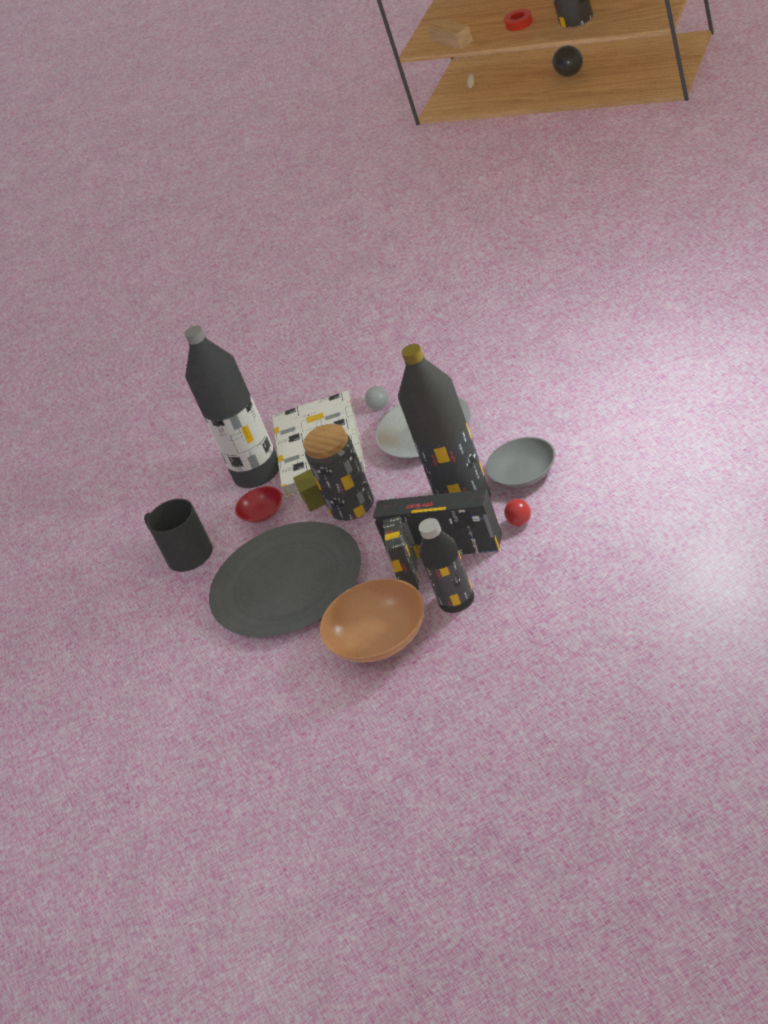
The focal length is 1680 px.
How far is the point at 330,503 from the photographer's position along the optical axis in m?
2.75

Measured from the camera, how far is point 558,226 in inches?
127.39

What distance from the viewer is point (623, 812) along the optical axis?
217.2cm

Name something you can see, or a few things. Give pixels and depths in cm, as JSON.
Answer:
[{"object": "ball", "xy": [376, 398], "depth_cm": 293.9}, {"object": "plate", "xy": [284, 578], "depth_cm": 270.3}]

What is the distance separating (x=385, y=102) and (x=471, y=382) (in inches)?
44.72

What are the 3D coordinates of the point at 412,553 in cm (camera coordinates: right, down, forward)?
(4.4, 6.5, 261.9)

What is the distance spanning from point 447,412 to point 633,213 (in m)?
0.85

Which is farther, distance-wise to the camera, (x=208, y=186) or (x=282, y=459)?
(x=208, y=186)

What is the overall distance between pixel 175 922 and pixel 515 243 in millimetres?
1545

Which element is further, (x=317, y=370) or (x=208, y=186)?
(x=208, y=186)

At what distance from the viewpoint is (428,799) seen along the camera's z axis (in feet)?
7.49

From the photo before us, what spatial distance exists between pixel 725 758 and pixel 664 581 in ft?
1.14

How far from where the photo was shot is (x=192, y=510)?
276.0cm

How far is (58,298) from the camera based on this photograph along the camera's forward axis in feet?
11.82

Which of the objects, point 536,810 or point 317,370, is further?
point 317,370

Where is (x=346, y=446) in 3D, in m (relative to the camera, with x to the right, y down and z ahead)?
(-0.060, -0.105, 2.689)

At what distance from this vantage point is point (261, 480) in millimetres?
2902

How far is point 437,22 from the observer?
3.59 meters
